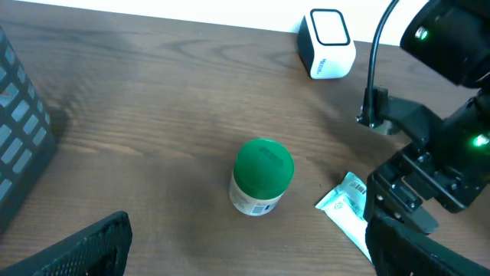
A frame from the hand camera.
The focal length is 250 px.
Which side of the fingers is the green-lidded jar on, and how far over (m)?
0.017 m to the right
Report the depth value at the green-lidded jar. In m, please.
0.266 m
